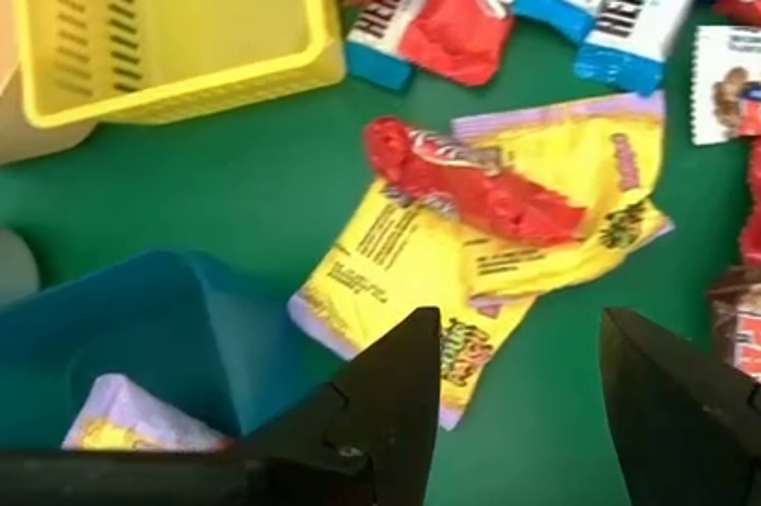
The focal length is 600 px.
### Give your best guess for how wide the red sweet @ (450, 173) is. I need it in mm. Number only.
26

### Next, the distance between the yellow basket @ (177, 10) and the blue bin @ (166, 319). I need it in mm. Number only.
136

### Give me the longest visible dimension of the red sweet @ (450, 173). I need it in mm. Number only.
85

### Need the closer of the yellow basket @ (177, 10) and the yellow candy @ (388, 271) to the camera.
yellow candy

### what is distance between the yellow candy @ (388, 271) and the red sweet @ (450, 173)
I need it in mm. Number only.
47

